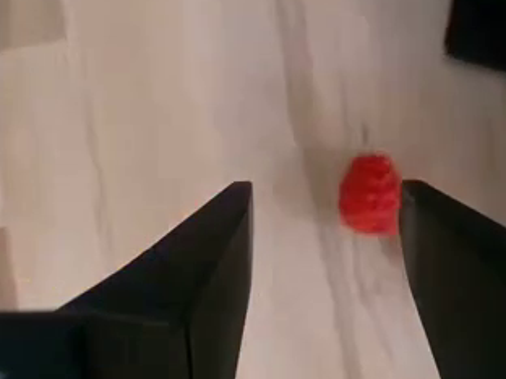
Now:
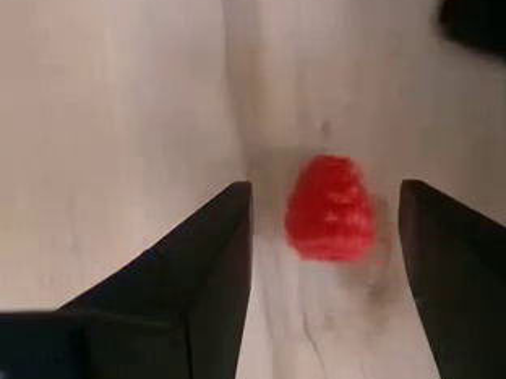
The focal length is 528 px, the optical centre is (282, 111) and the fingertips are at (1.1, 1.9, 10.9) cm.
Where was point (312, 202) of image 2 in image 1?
[356, 189]
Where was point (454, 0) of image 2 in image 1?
[455, 28]
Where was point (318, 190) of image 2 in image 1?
[361, 178]
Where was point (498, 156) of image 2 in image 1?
[502, 147]
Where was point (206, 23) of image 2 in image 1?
[269, 61]
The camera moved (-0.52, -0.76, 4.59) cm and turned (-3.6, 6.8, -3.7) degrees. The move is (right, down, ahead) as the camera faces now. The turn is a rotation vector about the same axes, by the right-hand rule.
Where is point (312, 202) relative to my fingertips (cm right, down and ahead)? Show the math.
Match in image 1: (356, 189)
Lens distortion: small
Corrected for the turn = (356, 189) rotated by (3.6, -6.8, 3.7) degrees = (289, 157)
Disparity in y = 157 - 202 = -45 px
Pixels from centre = 157 - 111 = 46 px
Depth = (focal length · move down - pixels from centre · move ahead) / disparity = (528 · (-0.76) - 46 · 4.59) / (-45) = (-401.28 - 211.14) / (-45) = -612.42 / (-45) = 13.6 cm
Right of the camera = (x - centre x) · depth / focal length = (312 - 282) · 13.6 / 528 = 0.8 cm
Down from the camera = (y - centre y) · depth / focal length = (202 - 111) · 13.6 / 528 = 2.3 cm
Offset = (right, down, depth) - fingertips = (0.8, 2.3, 13.6) - (1.1, 1.9, 10.9) = (-0.3, 0.4, 2.7) cm
Would the fingertips close on that exact spot? no
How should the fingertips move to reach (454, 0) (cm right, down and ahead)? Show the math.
Match in image 1: (455, 28)
Lens distortion: small
Corrected for the turn = (455, 28) rotated by (3.6, -6.8, 3.7) degrees = (395, 6)
Disparity in x = 395 - 454 = -59 px
Pixels from centre = 395 - 282 = 113 px
Depth = (focal length · move right - pixels from centre · move ahead) / disparity = (528 · (-0.52) - 113 · 4.59) / (-59) = (-274.56 - 518.67) / (-59) = -793.23 / (-59) = 13.4 cm
Right of the camera = (x - centre x) · depth / focal length = (454 - 282) · 13.4 / 528 = 4.4 cm
Down from the camera = (y - centre y) · depth / focal length = (0 - 111) · 13.4 / 528 = -2.8 cm
Offset = (right, down, depth) - fingertips = (4.4, -2.8, 13.4) - (1.1, 1.9, 10.9) = (3.3, -4.7, 2.5) cm
Would the fingertips close on that exact spot? no
